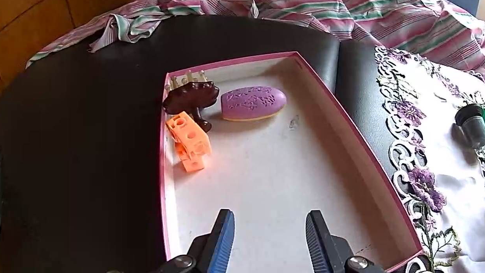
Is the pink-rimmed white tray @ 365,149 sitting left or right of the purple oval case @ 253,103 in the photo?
right
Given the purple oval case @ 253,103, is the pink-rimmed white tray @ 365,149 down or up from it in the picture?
down
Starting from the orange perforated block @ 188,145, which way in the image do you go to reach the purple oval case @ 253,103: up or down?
up
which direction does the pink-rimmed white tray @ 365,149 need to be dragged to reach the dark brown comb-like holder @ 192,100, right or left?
left
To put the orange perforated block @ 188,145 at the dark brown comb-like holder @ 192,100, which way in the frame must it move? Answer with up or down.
up
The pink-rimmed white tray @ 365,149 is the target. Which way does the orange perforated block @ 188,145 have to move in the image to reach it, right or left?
right
